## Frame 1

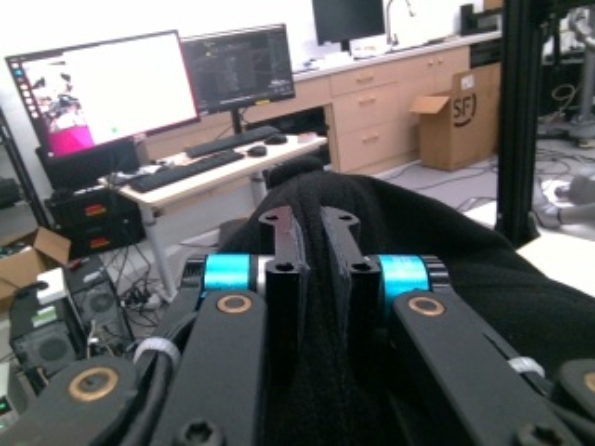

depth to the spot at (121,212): 250 cm
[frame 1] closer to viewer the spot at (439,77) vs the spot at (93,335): the spot at (93,335)
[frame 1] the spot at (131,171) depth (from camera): 159 cm
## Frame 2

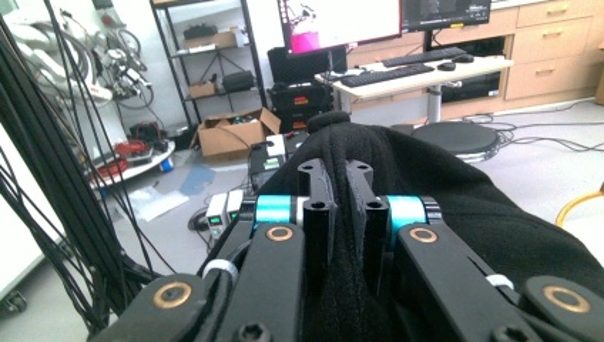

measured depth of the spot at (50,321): 127 cm
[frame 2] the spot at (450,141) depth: 111 cm
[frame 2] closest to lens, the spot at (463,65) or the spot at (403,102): the spot at (463,65)
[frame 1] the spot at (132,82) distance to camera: 146 cm
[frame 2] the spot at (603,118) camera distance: 226 cm
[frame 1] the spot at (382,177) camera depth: 315 cm
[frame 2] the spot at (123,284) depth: 100 cm
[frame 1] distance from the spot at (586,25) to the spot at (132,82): 341 cm
